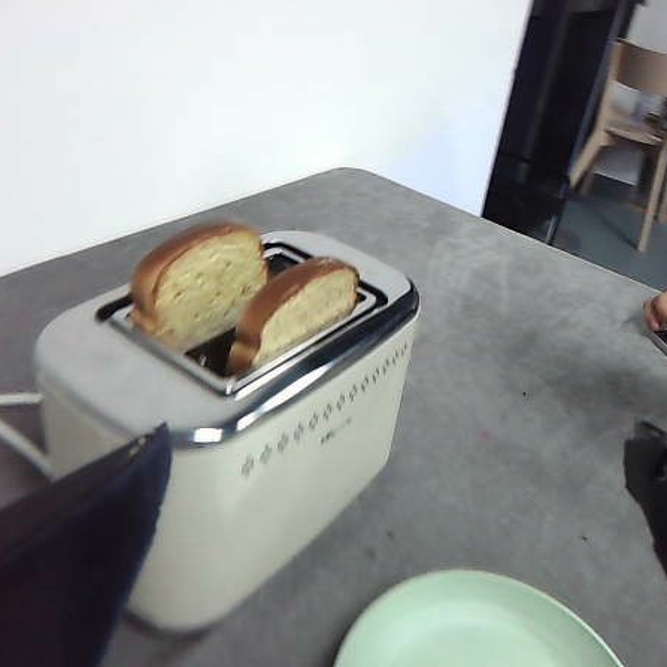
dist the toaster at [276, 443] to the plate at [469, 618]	0.194 m
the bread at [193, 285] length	0.101 m
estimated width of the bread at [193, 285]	0.066 m
